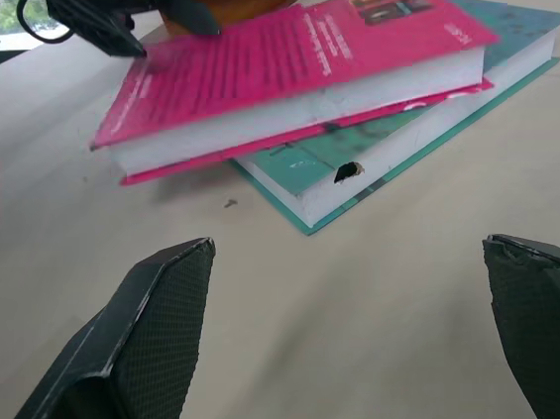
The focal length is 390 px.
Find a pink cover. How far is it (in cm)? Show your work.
Location: (287, 52)
Endpoints: (117, 97), (456, 6)
Size in pixels = √((456 − 117)² + (97 − 6)²) = 351 px
True size ≈ 22.6 cm
Distance from the camera = focal length × true size / size in pixels = 390 × 22.6 / 351 = 25.1 cm
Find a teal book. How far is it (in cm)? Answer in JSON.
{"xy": [313, 178], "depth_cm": 19.6}
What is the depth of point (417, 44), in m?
0.218
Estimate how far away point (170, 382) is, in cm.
7.1
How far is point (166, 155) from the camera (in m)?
0.228
